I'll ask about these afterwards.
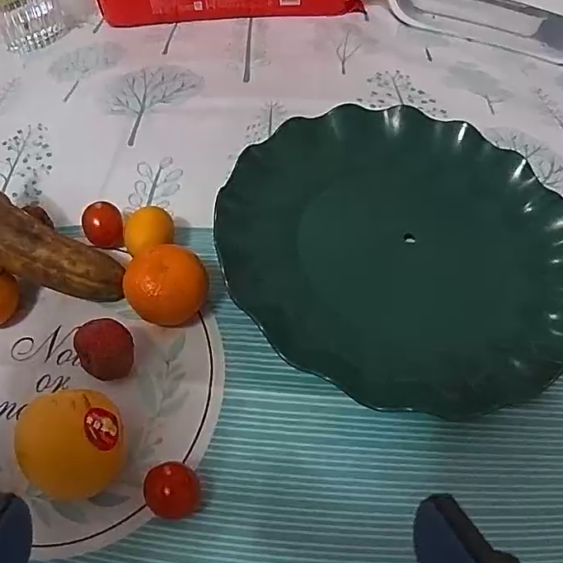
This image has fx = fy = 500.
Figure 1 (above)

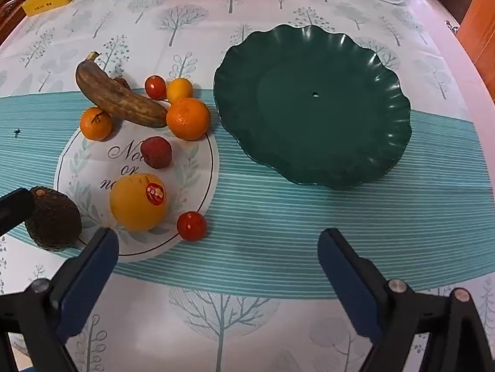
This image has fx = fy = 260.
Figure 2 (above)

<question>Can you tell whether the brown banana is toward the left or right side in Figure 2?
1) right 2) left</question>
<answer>2</answer>
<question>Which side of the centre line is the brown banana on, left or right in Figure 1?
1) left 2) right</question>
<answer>1</answer>
